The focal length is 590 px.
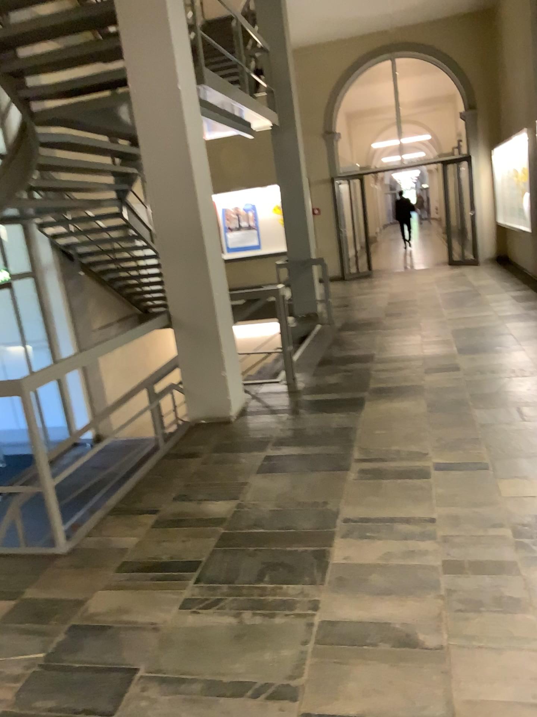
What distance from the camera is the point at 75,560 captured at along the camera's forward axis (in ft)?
9.39

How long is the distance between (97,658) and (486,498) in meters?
1.89

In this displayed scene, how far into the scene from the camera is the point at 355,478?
332 cm

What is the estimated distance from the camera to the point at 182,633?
2238 mm

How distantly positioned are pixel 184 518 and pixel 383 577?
118cm

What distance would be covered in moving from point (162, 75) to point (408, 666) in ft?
12.9

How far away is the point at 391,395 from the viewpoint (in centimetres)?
461

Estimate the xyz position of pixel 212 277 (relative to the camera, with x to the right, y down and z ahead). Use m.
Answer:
(-0.43, -0.60, 4.48)

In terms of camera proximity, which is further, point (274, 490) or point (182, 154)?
point (182, 154)

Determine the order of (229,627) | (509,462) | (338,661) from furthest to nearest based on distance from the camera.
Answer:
(509,462)
(229,627)
(338,661)

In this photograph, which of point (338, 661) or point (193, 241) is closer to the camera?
point (338, 661)

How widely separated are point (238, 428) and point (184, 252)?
1.35 m

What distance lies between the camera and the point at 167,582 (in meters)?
2.58

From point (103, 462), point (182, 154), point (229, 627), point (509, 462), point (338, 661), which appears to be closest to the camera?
point (338, 661)

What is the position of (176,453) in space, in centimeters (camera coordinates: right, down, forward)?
(-64, 67, 408)

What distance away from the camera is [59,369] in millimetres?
3176

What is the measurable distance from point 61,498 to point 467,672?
7.37ft

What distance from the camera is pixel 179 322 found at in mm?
4531

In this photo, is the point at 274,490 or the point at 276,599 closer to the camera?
the point at 276,599

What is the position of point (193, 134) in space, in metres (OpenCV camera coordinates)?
(-0.56, -1.61, 4.32)

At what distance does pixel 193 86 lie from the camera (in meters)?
4.41

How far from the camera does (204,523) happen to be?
3.07 metres

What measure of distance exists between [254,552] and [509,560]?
1089mm
